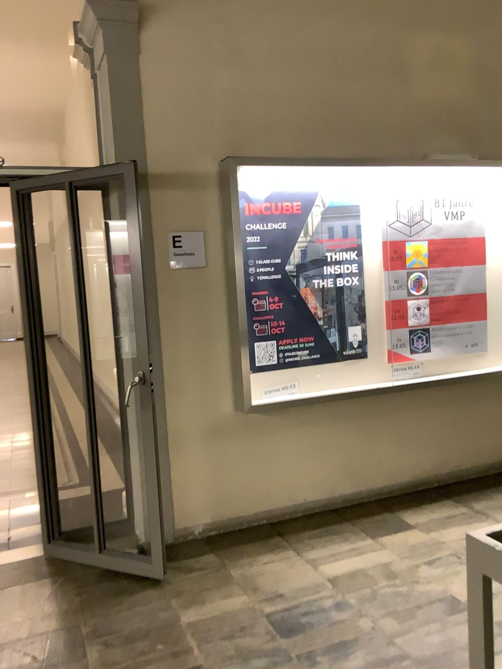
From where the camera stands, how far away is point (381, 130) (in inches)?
151

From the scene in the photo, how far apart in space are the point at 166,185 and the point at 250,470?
1.78 meters

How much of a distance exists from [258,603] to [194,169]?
2.33 metres

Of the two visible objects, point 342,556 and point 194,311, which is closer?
point 342,556

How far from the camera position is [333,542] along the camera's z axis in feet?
11.2

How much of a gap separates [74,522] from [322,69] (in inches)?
121

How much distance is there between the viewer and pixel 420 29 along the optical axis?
3.90 metres

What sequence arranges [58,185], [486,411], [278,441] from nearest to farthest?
1. [58,185]
2. [278,441]
3. [486,411]

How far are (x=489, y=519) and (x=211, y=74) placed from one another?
3.09 meters

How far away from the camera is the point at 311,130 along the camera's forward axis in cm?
367

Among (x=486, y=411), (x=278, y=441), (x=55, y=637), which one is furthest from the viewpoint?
(x=486, y=411)

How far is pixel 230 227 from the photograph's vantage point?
3.50 m

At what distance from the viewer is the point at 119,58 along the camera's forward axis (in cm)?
320

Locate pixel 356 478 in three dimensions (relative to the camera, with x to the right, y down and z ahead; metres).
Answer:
(0.70, 0.96, 3.96)

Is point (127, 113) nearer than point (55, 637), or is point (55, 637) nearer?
point (55, 637)

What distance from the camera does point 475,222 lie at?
412 centimetres

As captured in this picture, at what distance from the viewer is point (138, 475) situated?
3.03 m

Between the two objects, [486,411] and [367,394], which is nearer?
[367,394]

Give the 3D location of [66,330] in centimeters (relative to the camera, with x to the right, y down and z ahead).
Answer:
(-109, -2, 351)

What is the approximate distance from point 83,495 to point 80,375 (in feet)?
2.23

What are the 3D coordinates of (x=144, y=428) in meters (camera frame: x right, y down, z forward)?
(-0.53, 0.47, 2.99)

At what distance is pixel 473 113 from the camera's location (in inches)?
161

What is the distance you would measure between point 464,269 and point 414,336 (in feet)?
2.02
